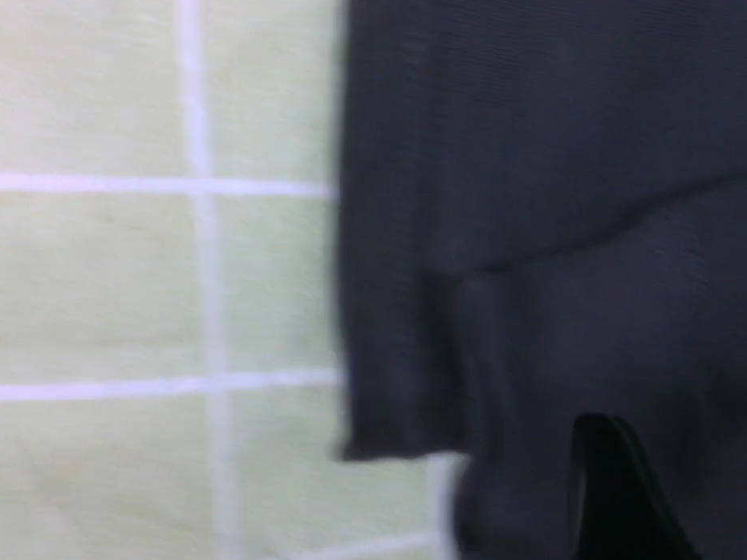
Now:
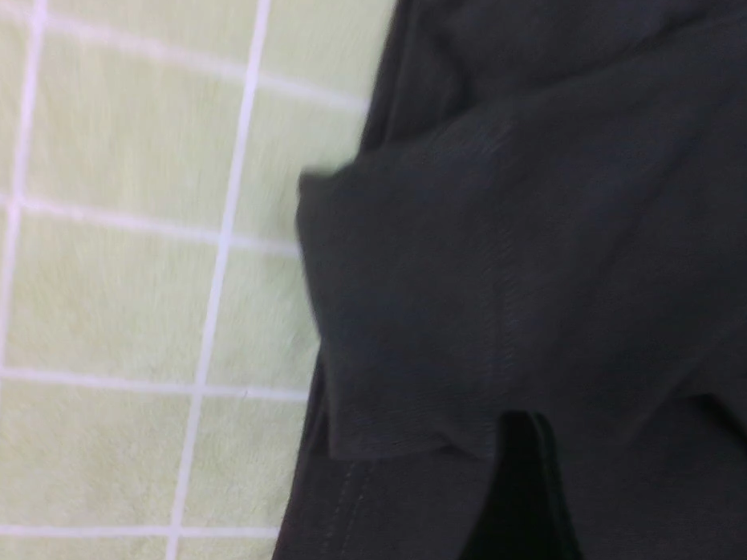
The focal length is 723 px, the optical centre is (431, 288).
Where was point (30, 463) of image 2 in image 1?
out of view
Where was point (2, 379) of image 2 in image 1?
out of view
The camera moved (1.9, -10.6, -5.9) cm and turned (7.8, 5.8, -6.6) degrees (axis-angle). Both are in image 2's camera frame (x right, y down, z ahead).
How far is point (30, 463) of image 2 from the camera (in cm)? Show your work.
Match in image 1: out of view, so can't triangulate
Estimated depth ≈ 17.9 cm
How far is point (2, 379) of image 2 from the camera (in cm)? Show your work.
Match in image 1: out of view, so can't triangulate
Estimated depth ≈ 17.2 cm
